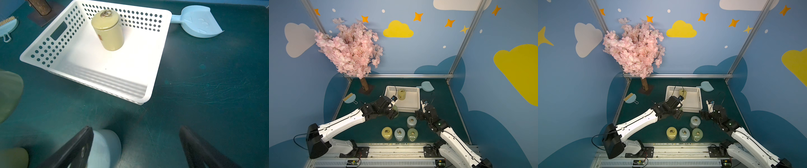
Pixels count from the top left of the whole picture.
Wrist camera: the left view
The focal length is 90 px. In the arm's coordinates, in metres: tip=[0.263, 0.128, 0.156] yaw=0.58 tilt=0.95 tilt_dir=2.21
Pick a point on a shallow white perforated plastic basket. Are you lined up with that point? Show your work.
Shallow white perforated plastic basket: at (101, 83)
Where the gripper would land, going straight down: (139, 134)
Gap right in the image ≈ -0.113 m
Gap up in the image ≈ 0.128 m
Image right, in the arm's axes = (cos(yaw), sin(yaw)) = (cos(0.58), sin(0.58)) = (0.836, 0.548)
Image up, in the arm's axes = (-sin(yaw), cos(yaw)) = (-0.548, 0.836)
Move = gap right · image right + gap up · image up = -0.113 · (0.836, 0.548) + 0.128 · (-0.548, 0.836) = (-0.165, 0.045) m
New position = tip + move = (0.263, 0.128) + (-0.165, 0.045) = (0.098, 0.173) m
Length of the move = √((-0.165)² + 0.045²) = 0.171 m
Lined up (within 0.02 m)? 0.171 ≥ 0.02, so no
